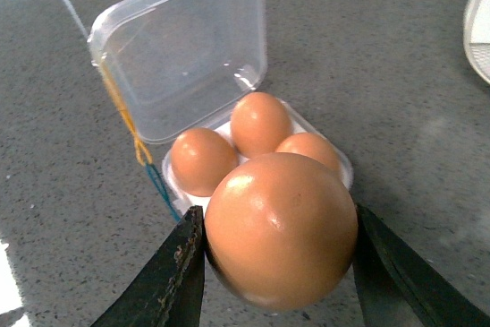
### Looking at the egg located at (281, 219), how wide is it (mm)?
38 millimeters

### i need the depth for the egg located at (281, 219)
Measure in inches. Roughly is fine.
3 inches

